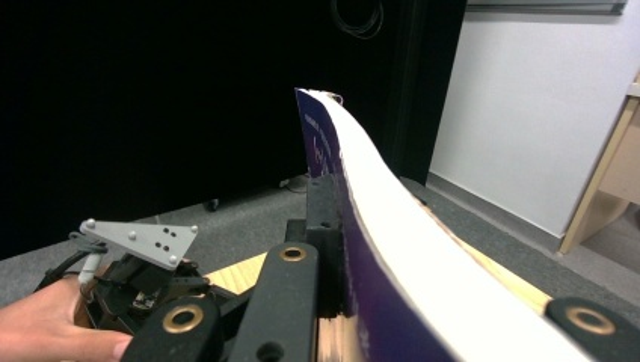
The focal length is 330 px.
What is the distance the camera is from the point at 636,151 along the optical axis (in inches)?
43.48

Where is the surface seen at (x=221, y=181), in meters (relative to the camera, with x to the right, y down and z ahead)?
(-0.432, 0.000, 1.459)

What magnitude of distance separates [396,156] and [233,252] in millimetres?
882

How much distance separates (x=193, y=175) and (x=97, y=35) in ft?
1.945

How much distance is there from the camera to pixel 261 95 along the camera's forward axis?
1.347 meters

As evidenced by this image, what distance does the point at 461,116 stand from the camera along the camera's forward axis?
1.606m

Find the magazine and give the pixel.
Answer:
(381, 249)

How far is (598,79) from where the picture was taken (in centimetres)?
112.6

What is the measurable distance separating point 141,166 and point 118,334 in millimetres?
1107

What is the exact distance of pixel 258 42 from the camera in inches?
48.11

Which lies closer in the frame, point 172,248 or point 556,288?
point 172,248

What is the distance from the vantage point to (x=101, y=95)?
1031 millimetres

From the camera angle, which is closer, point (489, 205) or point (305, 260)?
point (305, 260)

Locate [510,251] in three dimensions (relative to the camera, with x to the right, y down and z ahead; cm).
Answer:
(83.5, 30.1, 140.9)

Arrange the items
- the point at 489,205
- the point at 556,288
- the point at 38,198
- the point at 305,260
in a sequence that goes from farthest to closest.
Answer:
1. the point at 489,205
2. the point at 556,288
3. the point at 38,198
4. the point at 305,260

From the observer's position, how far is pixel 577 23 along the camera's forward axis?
1.131 meters

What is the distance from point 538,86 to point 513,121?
16.6cm

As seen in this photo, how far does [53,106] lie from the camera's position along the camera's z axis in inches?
38.61
